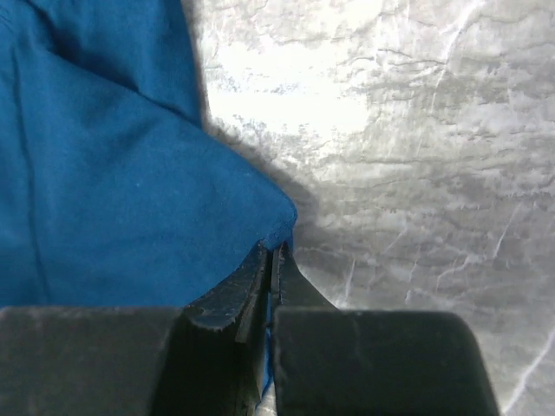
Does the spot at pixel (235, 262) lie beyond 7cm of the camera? Yep
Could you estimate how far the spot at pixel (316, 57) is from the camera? 12.9cm
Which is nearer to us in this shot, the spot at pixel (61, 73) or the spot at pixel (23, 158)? The spot at pixel (61, 73)
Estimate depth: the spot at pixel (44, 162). 17.9cm
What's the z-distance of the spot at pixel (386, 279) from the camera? 14.1cm
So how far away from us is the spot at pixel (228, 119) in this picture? 15.0cm
